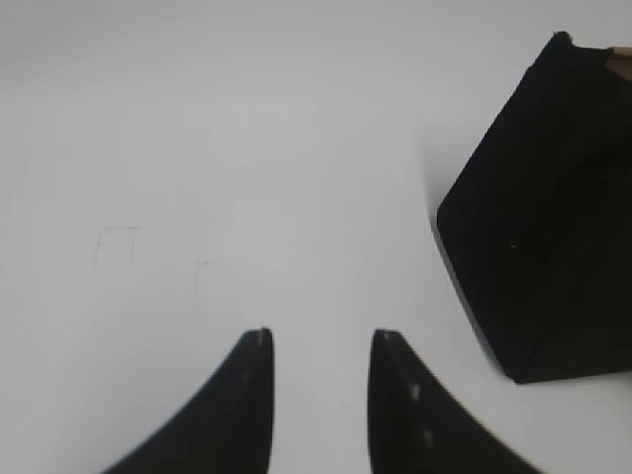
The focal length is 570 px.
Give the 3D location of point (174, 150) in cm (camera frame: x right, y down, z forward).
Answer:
(-11.3, -6.9, 45.5)

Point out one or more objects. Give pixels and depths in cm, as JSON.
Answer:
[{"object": "bag", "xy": [568, 214], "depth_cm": 28.6}]

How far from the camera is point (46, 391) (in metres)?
0.318

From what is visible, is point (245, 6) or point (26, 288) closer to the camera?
point (26, 288)

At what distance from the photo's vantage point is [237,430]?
80 millimetres

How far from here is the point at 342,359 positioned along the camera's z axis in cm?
34.2

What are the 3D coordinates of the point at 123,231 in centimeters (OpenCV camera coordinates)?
(-13.3, -0.4, 39.6)

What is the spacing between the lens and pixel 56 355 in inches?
13.09

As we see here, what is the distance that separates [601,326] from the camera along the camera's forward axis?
30.7 cm

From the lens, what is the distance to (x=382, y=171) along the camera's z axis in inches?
17.85

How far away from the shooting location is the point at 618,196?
26.2 centimetres

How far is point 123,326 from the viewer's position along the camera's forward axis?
1.141ft

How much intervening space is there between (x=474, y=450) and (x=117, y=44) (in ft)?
1.839

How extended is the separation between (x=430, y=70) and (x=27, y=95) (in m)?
0.365

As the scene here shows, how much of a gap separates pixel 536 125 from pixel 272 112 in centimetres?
24.9

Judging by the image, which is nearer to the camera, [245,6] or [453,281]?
[453,281]

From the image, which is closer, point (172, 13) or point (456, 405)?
point (456, 405)

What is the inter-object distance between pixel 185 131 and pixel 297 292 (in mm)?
185
